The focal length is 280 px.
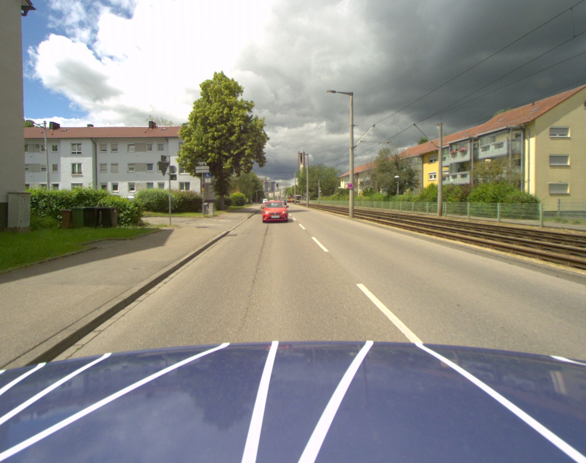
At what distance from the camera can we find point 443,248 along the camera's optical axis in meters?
8.71

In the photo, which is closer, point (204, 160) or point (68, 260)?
point (68, 260)

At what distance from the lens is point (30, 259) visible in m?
6.47

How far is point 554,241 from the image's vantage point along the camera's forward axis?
34.7 ft

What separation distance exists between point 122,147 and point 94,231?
29.4 m

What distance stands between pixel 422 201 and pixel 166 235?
25.7 m

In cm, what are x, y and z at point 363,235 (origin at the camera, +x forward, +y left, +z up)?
(1240, -300, -12)

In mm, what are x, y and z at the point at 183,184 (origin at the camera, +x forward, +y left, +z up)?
(35116, 14446, 6080)

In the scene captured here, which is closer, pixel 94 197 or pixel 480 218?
pixel 94 197

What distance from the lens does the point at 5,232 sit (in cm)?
975

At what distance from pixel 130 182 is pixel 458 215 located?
120 feet

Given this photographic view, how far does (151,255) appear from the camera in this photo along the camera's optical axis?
7.79 metres

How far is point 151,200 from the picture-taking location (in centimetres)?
2105

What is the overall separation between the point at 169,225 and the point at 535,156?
106ft

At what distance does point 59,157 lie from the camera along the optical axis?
3409 centimetres

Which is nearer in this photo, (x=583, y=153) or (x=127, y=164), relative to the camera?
(x=583, y=153)

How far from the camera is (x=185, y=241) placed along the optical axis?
10.5m

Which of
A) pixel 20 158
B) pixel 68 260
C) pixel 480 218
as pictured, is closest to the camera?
pixel 68 260

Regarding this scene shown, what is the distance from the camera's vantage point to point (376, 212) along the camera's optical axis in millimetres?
32183

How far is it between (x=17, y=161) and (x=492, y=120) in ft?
148

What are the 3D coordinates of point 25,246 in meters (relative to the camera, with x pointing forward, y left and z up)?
(8.17, 8.28, -0.46)

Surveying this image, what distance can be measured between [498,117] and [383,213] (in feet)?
67.6

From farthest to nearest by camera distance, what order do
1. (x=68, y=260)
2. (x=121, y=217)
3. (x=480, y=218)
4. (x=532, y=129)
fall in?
1. (x=532, y=129)
2. (x=480, y=218)
3. (x=121, y=217)
4. (x=68, y=260)
